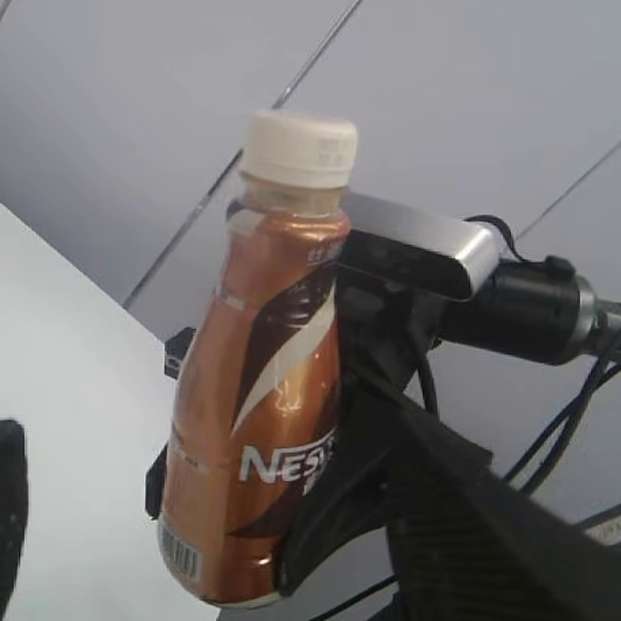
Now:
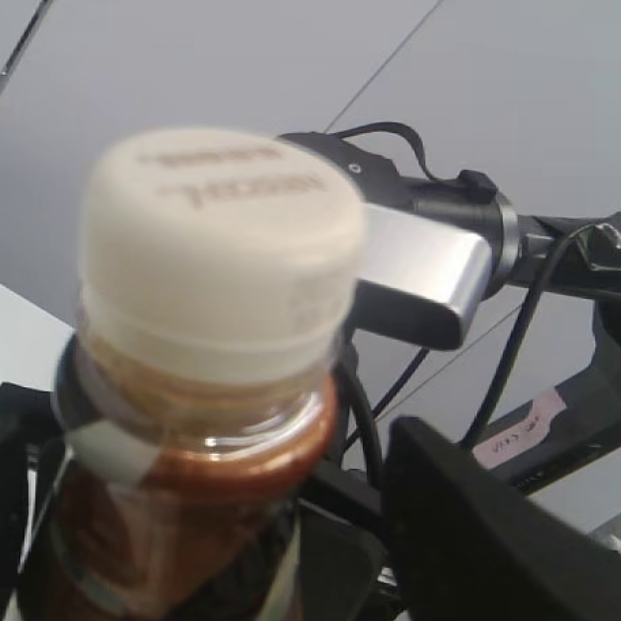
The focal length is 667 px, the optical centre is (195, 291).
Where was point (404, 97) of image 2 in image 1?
[570, 237]
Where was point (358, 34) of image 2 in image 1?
[522, 178]
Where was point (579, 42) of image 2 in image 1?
out of view
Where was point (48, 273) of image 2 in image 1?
hidden
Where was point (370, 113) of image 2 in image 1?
[534, 250]
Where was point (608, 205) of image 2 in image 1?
out of view
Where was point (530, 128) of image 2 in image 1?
out of view
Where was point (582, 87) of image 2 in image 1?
out of view
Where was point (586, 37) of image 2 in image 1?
out of view
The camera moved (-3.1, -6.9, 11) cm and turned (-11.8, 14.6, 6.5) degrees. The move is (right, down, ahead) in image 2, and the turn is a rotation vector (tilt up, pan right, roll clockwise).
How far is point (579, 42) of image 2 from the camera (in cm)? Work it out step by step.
Same point in image 1: out of view, so can't triangulate
Depth ≈ 95.2 cm
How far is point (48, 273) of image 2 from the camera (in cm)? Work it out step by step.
Same point in image 1: hidden, so can't triangulate
Depth ≈ 102.9 cm
